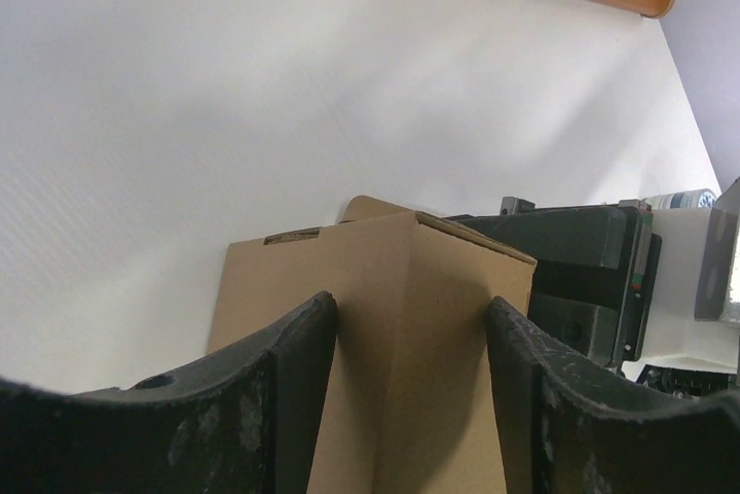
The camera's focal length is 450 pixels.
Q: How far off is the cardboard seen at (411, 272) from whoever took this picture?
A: 12.3 centimeters
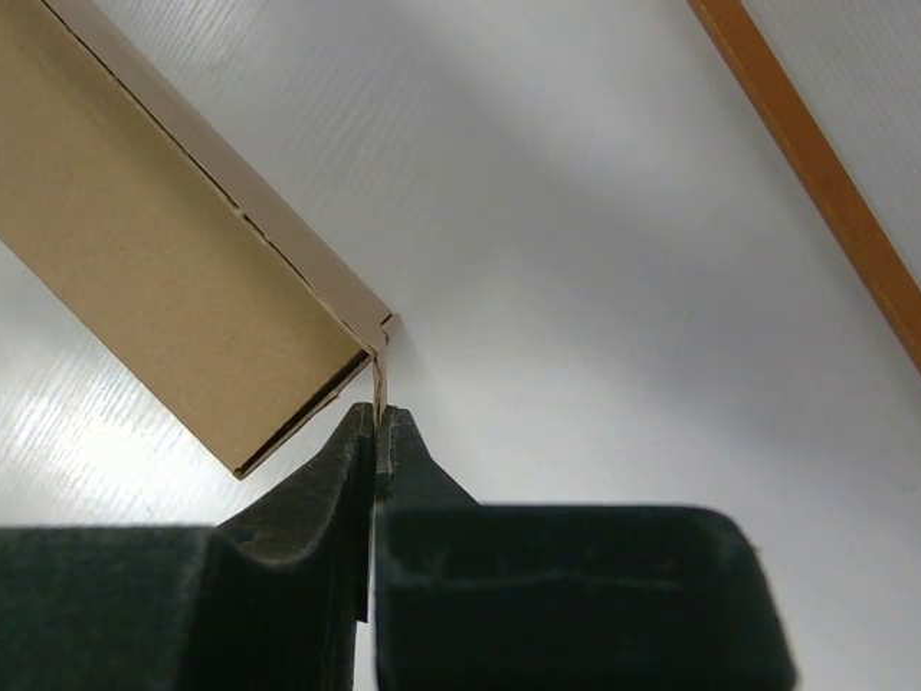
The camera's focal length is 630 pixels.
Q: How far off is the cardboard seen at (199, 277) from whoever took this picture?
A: 17.7 centimeters
